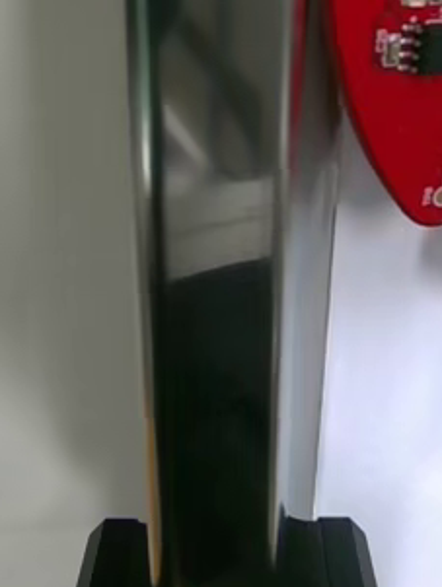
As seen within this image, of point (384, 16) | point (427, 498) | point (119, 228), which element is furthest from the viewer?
point (427, 498)

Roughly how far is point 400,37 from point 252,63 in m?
0.045

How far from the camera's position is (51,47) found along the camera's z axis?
0.328 ft

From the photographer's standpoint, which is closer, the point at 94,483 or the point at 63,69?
the point at 63,69

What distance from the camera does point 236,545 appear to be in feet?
0.262

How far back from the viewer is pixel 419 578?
0.577ft

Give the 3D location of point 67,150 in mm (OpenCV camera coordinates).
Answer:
(-22, -20, 108)

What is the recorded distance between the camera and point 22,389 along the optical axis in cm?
12.9

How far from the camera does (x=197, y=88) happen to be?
5.8 centimetres

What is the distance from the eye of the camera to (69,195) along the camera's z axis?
112mm

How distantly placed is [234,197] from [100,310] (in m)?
0.064

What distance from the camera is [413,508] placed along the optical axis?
0.537 feet

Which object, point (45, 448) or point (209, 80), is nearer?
point (209, 80)

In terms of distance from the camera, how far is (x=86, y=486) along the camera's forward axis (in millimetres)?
142

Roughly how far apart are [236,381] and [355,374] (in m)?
0.075

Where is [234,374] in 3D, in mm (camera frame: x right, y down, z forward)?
(1, 7, 71)

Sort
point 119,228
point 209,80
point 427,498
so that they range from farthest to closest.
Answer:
point 427,498, point 119,228, point 209,80

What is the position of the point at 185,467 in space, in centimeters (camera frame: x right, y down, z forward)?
(-0.3, 1.6, 7.5)

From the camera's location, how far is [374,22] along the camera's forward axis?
0.306 feet

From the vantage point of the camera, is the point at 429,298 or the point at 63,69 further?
the point at 429,298

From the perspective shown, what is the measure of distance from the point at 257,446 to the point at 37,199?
0.055 m

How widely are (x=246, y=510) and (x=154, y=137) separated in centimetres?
3.8
